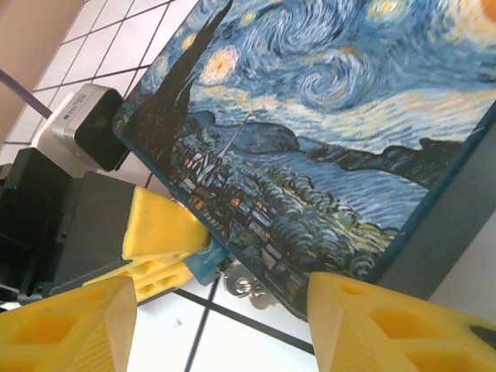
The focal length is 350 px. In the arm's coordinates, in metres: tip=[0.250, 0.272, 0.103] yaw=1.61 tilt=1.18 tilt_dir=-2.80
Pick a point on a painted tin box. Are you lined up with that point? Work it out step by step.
Painted tin box: at (330, 90)
Where the gripper would land, going straight down: (257, 306)
Offset right in the picture ≈ 0.039 m
Offset up in the picture ≈ 0.067 m
Picture right, in the arm's axes = (cos(yaw), sin(yaw)) = (cos(1.61), sin(1.61)) = (-0.039, 0.999)
Picture up, in the arm's axes = (-sin(yaw), cos(yaw)) = (-0.999, -0.039)
Move = offset right × picture right + offset up × picture up = 0.039 × (-0.039, 0.999) + 0.067 × (-0.999, -0.039) = (-0.068, 0.036) m
New position = tip + move = (0.250, 0.272) + (-0.068, 0.036) = (0.182, 0.308) m
Distance to move = √((-0.068)² + 0.036²) = 0.077 m
Lined up (within 0.02 m)? 0.077 ≥ 0.02, so no
